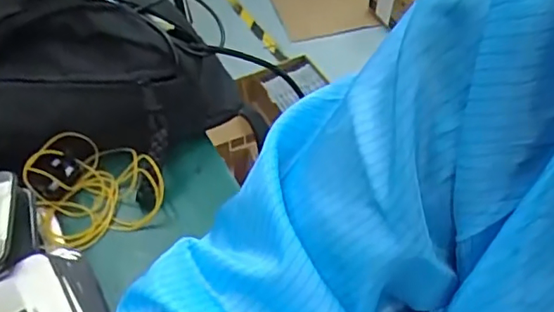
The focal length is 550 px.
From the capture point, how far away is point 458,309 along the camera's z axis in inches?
9.36

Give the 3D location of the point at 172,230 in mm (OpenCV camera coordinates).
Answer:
(-81, 58, 422)

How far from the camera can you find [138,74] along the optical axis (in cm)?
42.0

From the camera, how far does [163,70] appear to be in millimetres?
420

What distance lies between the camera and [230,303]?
0.901ft

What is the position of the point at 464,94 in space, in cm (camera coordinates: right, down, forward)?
(7.1, -2.3, 20.6)

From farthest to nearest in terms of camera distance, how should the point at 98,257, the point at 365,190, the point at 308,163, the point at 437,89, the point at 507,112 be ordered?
the point at 98,257
the point at 308,163
the point at 365,190
the point at 437,89
the point at 507,112

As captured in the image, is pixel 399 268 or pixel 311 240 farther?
pixel 311 240

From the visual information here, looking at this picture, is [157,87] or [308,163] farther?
[157,87]

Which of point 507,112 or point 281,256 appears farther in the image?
point 281,256

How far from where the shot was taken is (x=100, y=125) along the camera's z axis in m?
0.43

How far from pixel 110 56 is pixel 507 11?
32.1 centimetres

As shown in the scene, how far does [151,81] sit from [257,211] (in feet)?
0.62

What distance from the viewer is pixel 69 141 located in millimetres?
435

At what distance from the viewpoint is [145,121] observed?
1.375 ft

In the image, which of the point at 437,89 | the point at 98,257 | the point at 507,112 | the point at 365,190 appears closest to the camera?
the point at 507,112

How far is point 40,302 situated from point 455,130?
0.26m

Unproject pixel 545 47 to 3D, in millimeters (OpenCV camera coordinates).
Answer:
(86, -35, 175)

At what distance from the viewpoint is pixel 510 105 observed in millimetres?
188

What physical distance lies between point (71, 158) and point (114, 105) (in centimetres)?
5.4

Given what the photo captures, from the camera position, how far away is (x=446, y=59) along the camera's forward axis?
0.690 feet

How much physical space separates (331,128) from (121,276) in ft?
0.78

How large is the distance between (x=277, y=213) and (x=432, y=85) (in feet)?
0.31
